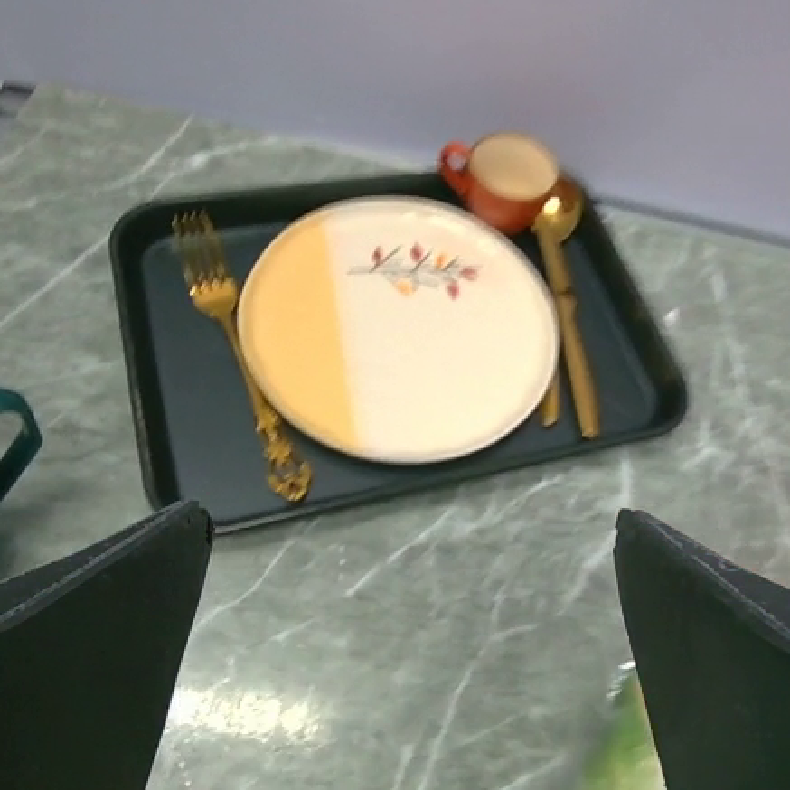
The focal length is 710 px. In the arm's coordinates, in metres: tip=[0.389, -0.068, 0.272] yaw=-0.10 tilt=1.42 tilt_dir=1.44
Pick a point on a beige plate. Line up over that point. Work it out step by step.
Beige plate: pixel (398, 326)
Where the gripper would land: (335, 716)
Offset right in the picture ≈ 0.020 m
Offset up in the picture ≈ 0.242 m
Picture right, in the arm's axes = (cos(yaw), sin(yaw)) = (cos(-0.10), sin(-0.10)) = (0.995, -0.100)
Picture up, in the arm's axes = (-sin(yaw), cos(yaw)) = (0.100, 0.995)
Move = offset right × picture right + offset up × picture up = 0.020 × (0.995, -0.100) + 0.242 × (0.100, 0.995) = (0.044, 0.239) m
New position = tip + move = (0.389, -0.068) + (0.044, 0.239) = (0.433, 0.171) m
Distance to move = √(0.044² + 0.239²) = 0.243 m
Lined up already (within 0.02 m)? 0.243 ≥ 0.02, so no
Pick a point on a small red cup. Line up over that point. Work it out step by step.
Small red cup: pixel (503, 176)
Where the gripper would land: (335, 716)
Offset right in the picture ≈ 0.082 m
Offset up in the picture ≈ 0.346 m
Picture right, in the arm's axes = (cos(yaw), sin(yaw)) = (cos(-0.10), sin(-0.10)) = (0.995, -0.100)
Picture up, in the arm's axes = (-sin(yaw), cos(yaw)) = (0.100, 0.995)
Move = offset right × picture right + offset up × picture up = 0.082 × (0.995, -0.100) + 0.346 × (0.100, 0.995) = (0.116, 0.336) m
New position = tip + move = (0.389, -0.068) + (0.116, 0.336) = (0.505, 0.268) m
Distance to move = √(0.116² + 0.336²) = 0.355 m
Lined up already (within 0.02 m)? 0.355 ≥ 0.02, so no
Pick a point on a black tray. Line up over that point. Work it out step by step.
Black tray: pixel (190, 398)
Where the gripper would land: (335, 716)
Offset right in the picture ≈ -0.103 m
Offset up in the picture ≈ 0.177 m
Picture right, in the arm's axes = (cos(yaw), sin(yaw)) = (cos(-0.10), sin(-0.10)) = (0.995, -0.100)
Picture up, in the arm's axes = (-sin(yaw), cos(yaw)) = (0.100, 0.995)
Move = offset right × picture right + offset up × picture up = -0.103 × (0.995, -0.100) + 0.177 × (0.100, 0.995) = (-0.085, 0.186) m
New position = tip + move = (0.389, -0.068) + (-0.085, 0.186) = (0.304, 0.118) m
Distance to move = √((-0.085)² + 0.186²) = 0.205 m
Lined up already (within 0.02 m)? 0.205 ≥ 0.02, so no
